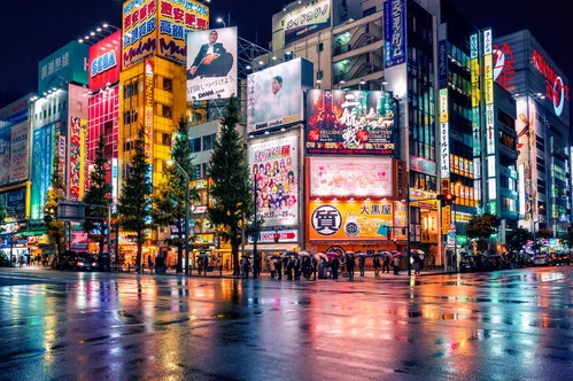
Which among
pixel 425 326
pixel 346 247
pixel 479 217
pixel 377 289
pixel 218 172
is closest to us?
pixel 425 326

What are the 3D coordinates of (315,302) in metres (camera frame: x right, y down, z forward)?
(0.95, 3.71, 18.73)

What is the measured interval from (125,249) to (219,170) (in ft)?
103

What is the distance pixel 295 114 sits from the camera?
180 feet

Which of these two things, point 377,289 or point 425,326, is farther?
point 377,289

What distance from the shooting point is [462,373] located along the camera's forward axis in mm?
7492

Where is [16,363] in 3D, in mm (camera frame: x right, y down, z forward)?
(-4126, 2642, 8760)

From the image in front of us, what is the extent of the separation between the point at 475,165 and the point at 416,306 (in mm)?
61598

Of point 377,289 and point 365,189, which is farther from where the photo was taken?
point 365,189

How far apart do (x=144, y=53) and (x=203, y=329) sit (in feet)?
224

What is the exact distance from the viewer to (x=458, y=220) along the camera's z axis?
229 ft

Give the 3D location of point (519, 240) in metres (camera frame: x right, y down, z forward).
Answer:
(31.79, 6.81, 76.33)

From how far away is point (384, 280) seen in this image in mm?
35692

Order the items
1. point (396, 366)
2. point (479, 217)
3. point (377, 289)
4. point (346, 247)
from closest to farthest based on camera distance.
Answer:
1. point (396, 366)
2. point (377, 289)
3. point (346, 247)
4. point (479, 217)

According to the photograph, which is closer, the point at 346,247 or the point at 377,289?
the point at 377,289

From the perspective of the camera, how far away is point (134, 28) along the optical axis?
77.4 m

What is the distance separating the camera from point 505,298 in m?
19.5

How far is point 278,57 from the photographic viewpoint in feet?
238

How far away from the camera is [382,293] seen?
23164 millimetres

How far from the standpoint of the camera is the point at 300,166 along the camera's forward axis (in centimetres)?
5417

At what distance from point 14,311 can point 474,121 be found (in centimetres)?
6858

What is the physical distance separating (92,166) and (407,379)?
78.0 metres

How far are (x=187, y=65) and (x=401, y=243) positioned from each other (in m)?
30.4
